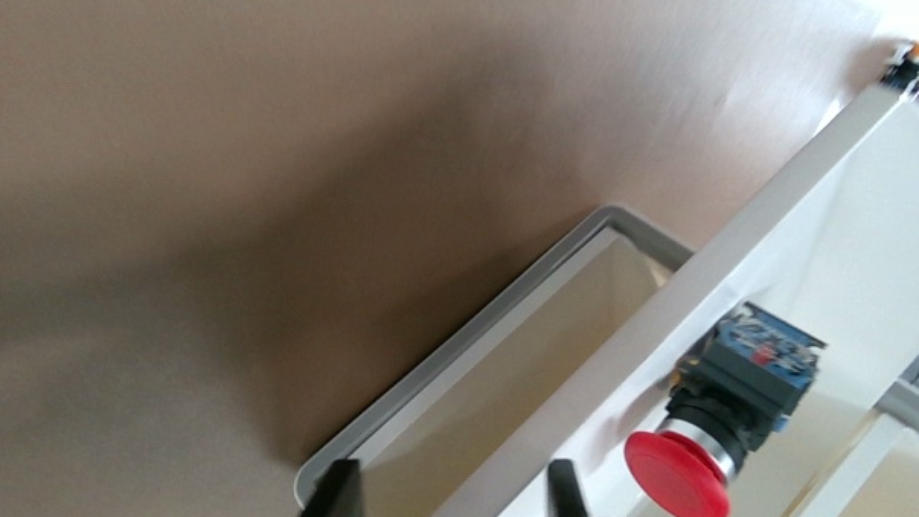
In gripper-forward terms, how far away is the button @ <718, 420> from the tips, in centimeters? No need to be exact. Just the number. 2
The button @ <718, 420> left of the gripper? nope
